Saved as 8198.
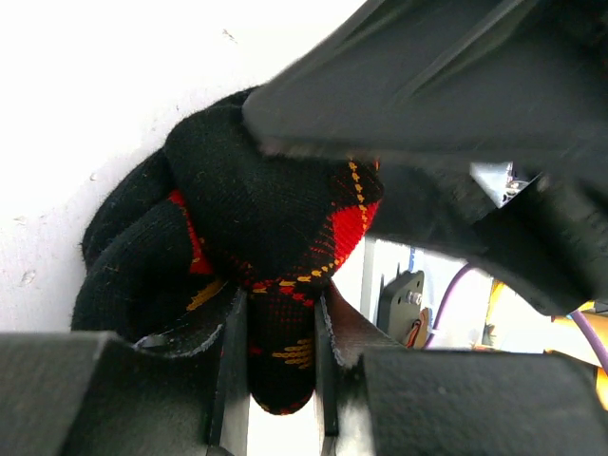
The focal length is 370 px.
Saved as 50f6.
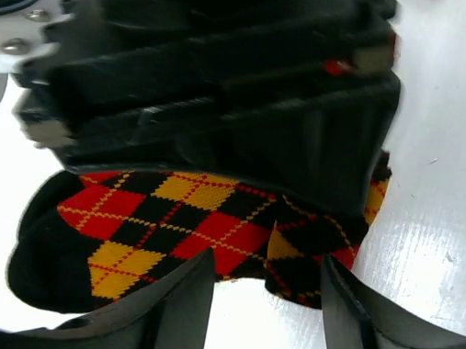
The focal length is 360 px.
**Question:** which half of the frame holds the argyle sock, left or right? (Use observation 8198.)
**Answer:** Left.

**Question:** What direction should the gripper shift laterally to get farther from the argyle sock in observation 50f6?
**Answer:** Right.

